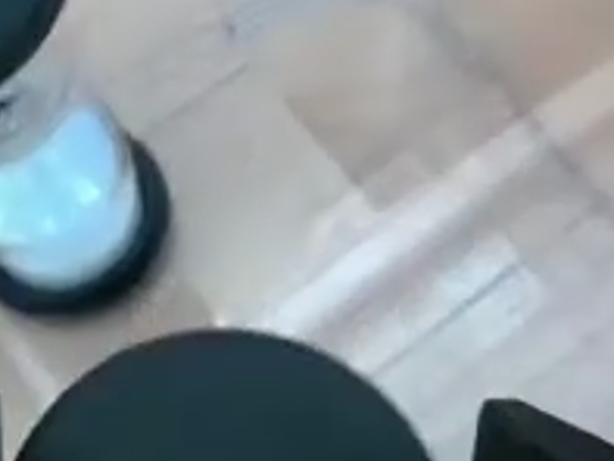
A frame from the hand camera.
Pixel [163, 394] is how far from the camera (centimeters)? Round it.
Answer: 10cm.
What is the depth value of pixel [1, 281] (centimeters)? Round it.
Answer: 21cm.
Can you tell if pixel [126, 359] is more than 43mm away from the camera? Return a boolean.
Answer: True
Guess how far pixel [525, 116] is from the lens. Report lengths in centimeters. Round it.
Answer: 23cm.
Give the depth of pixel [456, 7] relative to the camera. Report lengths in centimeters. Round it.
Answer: 24cm.
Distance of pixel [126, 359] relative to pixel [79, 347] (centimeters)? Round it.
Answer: 11cm.
